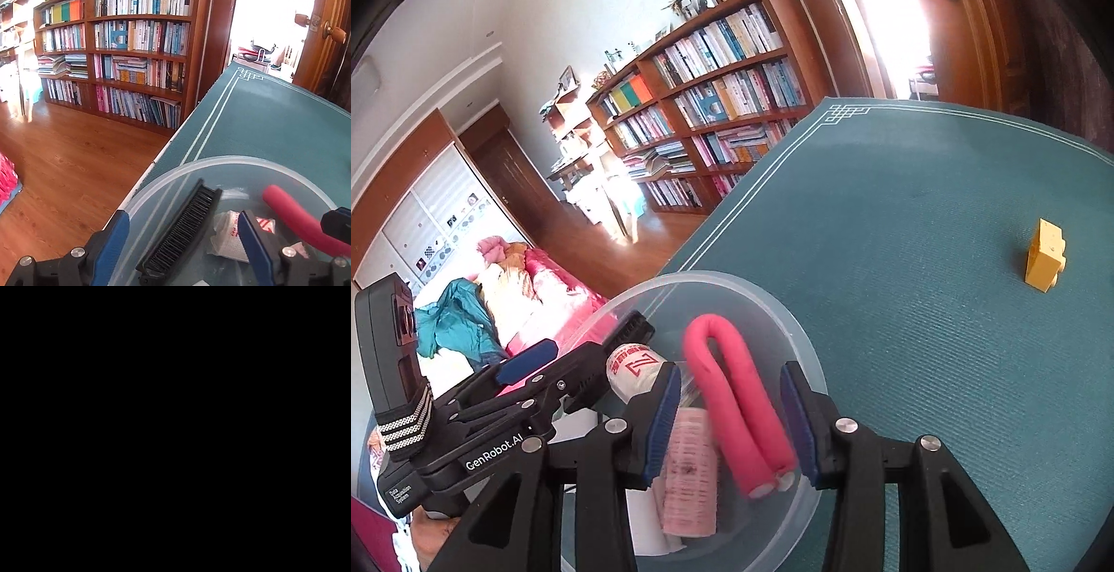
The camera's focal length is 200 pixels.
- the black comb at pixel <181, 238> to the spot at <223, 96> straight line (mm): 278
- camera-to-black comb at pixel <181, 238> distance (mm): 134
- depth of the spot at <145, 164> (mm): 1164
